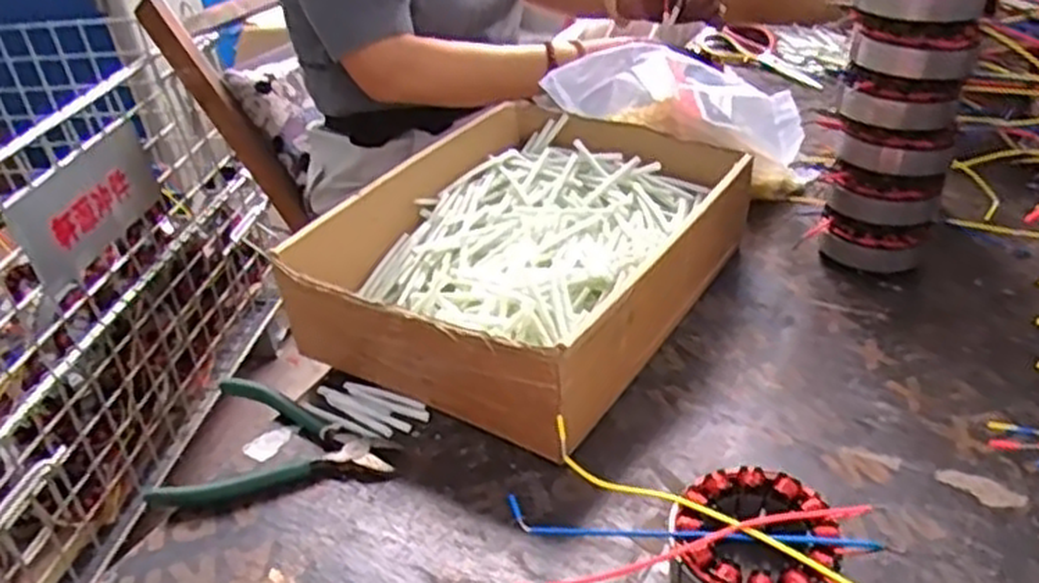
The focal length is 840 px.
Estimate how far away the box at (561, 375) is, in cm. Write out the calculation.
Endpoints: (275, 248), (622, 393)
True size ~ 29.5 cm
Size in pixels = sqrt((622 - 275)**2 + (393 - 248)**2) = 376 px
Depth = focal length * true size / size in pixels = 840 * 29.5 / 376 = 65.9 cm
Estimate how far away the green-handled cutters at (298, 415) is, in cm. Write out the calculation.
Endpoints: (144, 493), (400, 446)
True size ~ 17.2 cm
Size in pixels = sqrt((400 - 144)**2 + (493 - 446)**2) = 260 px
Depth = focal length * true size / size in pixels = 840 * 17.2 / 260 = 55.6 cm
